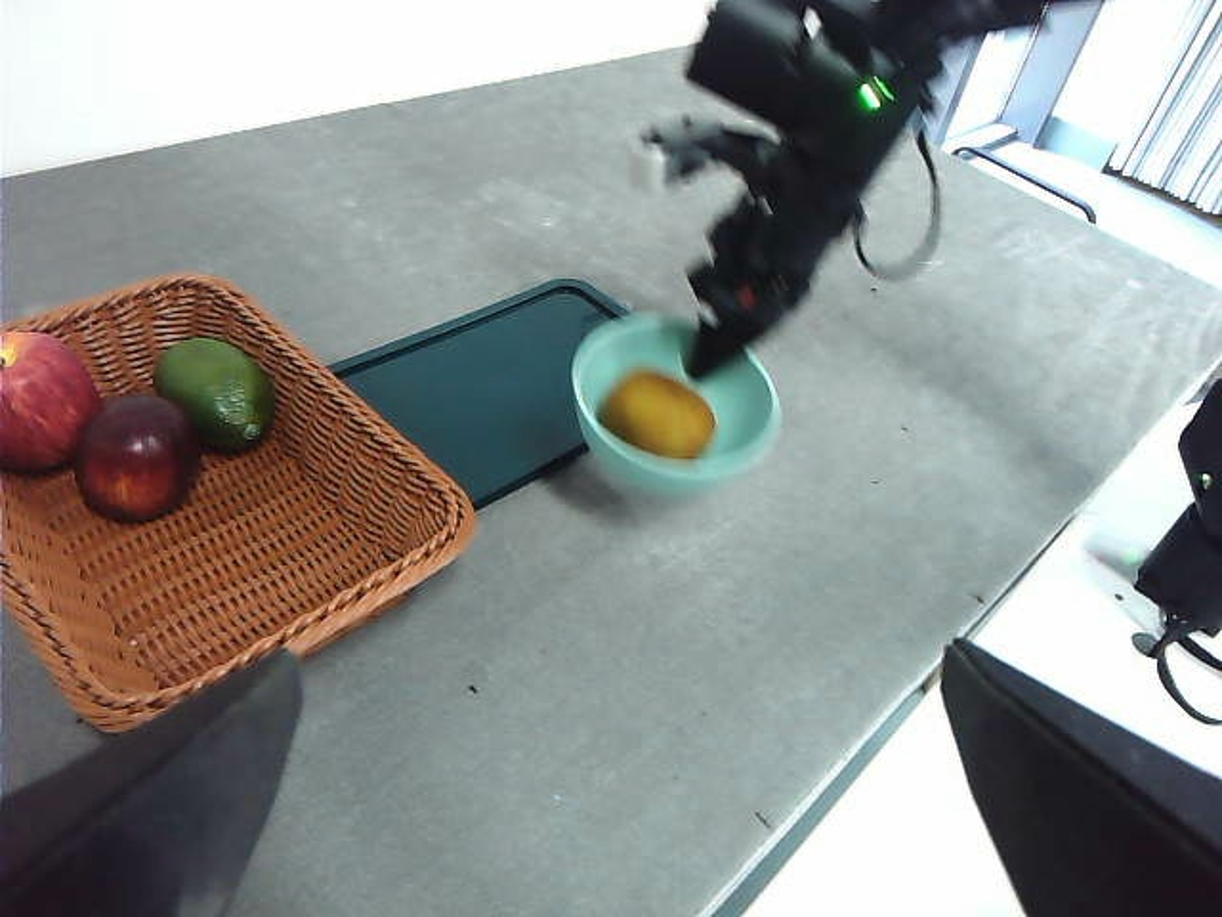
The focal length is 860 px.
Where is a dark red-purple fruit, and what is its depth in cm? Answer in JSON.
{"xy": [132, 455], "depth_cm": 44.9}
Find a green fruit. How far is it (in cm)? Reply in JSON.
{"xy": [218, 390], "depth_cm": 49.4}
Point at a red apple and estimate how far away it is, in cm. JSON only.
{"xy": [39, 398], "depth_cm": 45.6}
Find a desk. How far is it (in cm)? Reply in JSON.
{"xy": [631, 633], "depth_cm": 48.9}
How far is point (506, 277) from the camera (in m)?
0.73
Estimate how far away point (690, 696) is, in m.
0.47
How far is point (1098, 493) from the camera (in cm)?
64.2
